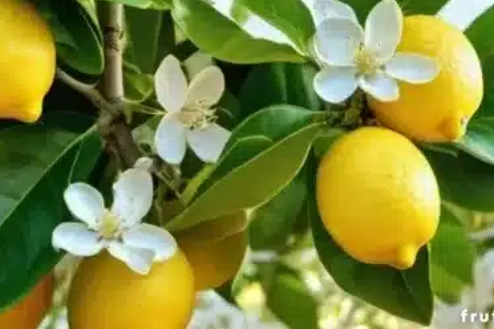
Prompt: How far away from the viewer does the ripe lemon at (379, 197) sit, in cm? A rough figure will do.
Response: About 88 cm from the camera.

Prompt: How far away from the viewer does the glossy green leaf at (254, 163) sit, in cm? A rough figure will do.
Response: About 89 cm from the camera.

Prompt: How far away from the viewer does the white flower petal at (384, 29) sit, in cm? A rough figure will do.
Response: About 93 cm from the camera.

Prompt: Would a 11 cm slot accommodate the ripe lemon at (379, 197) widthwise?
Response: yes

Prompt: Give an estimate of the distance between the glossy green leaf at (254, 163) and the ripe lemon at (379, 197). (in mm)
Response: About 64 mm.

